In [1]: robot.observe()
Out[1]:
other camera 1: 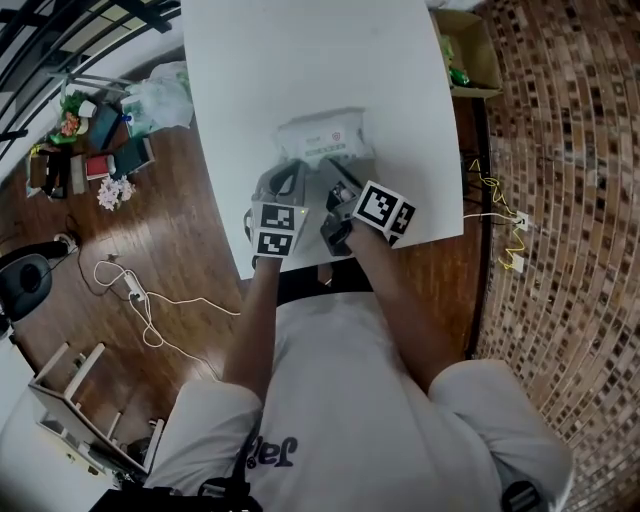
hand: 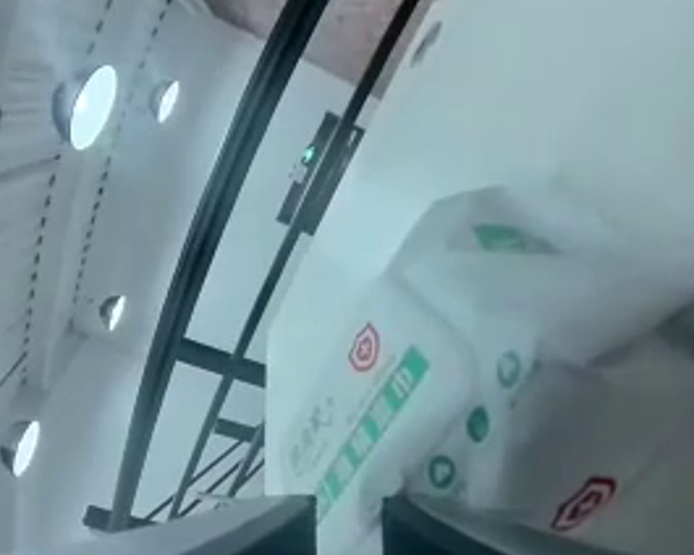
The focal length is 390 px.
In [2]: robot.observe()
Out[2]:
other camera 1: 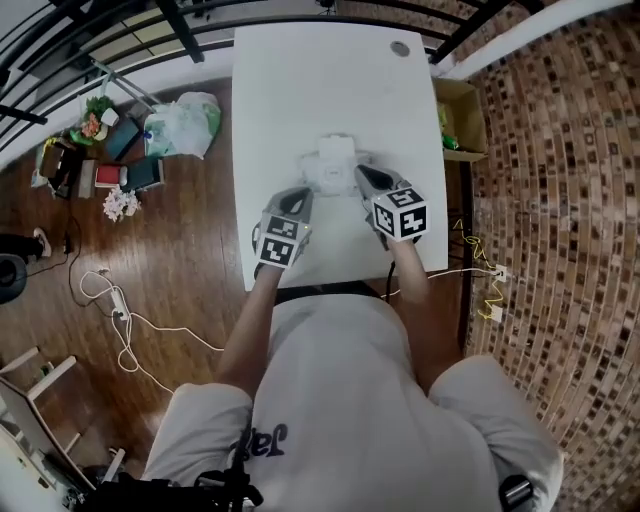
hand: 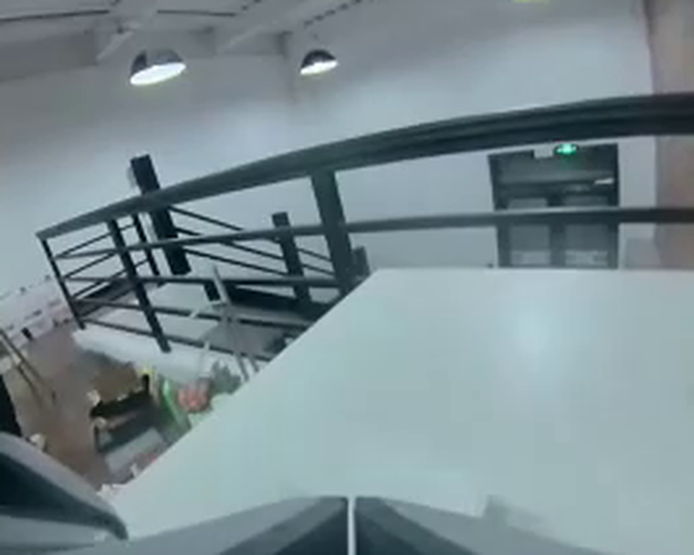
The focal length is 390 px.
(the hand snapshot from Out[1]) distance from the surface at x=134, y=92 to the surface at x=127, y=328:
3.8 m
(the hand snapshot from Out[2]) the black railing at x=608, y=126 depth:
0.7 m
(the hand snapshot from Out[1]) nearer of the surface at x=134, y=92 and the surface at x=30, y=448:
the surface at x=30, y=448
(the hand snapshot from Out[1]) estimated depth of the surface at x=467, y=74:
0.3 m
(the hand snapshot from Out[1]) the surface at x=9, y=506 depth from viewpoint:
3.3 m
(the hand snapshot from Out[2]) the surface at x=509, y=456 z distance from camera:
0.3 m
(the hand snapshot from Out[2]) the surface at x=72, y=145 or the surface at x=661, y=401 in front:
the surface at x=661, y=401
